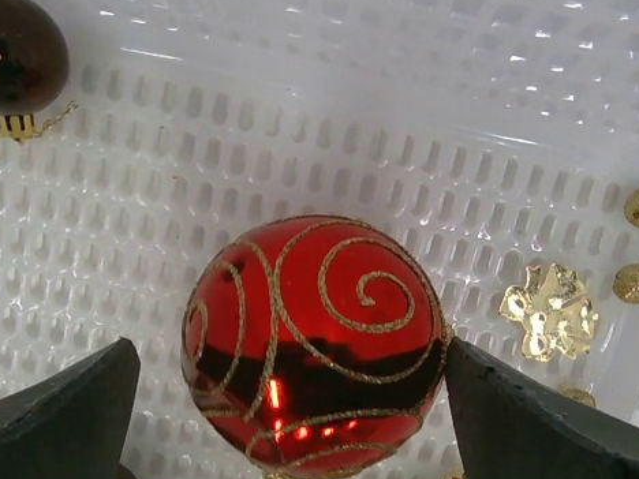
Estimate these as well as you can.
Planning a pinch grasp on the red gold-swirled bauble at [313, 337]: how wide is it?
(A) 11.5 in
(B) 5.5 in
(C) 2.6 in
(C)
